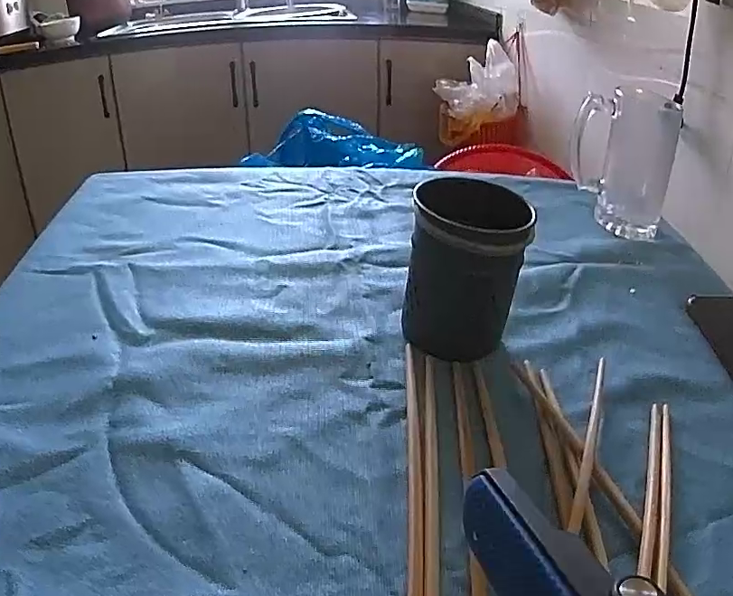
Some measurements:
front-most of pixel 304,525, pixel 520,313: pixel 304,525
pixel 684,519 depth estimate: 27.7 cm
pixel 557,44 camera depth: 108.9 cm
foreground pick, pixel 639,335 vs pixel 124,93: pixel 639,335
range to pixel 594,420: 31.8 cm
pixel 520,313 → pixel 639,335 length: 10.9 cm
